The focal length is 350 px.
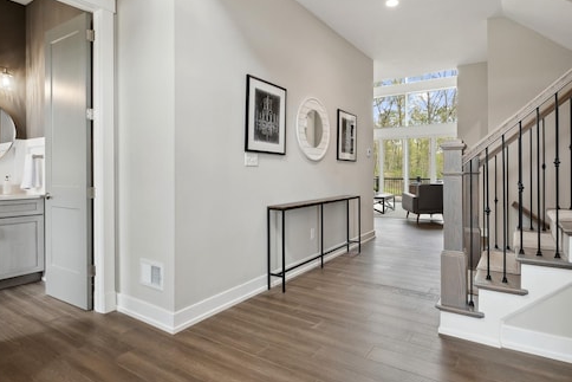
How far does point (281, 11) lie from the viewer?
3560 millimetres

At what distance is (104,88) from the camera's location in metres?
2.87

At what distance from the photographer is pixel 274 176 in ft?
11.6

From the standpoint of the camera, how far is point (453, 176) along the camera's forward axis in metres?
2.42

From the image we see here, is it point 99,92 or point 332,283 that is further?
point 332,283

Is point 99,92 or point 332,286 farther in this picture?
point 332,286

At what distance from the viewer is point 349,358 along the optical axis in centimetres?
220

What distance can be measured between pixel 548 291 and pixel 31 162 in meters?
4.72

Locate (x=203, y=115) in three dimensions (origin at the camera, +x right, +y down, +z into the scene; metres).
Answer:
(-0.64, -0.60, 2.77)

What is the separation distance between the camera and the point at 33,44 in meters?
3.96

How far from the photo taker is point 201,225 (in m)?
2.81

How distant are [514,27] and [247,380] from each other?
4.75 metres

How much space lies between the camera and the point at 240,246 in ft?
10.4

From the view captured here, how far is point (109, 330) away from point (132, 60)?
2.05 metres

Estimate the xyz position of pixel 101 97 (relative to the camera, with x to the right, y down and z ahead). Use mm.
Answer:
(-1475, -755, 2865)

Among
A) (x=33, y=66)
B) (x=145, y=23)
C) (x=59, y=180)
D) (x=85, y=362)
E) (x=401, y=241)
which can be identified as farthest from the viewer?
(x=401, y=241)

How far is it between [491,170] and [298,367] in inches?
151

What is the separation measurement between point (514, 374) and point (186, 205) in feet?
7.67

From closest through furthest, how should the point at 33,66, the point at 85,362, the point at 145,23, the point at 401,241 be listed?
the point at 85,362 < the point at 145,23 < the point at 33,66 < the point at 401,241

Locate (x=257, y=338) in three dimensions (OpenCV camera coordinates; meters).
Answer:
(-0.19, 1.00, 2.49)

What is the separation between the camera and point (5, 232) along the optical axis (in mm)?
3542

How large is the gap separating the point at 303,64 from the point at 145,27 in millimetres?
1776

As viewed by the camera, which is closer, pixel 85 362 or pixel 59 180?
pixel 85 362
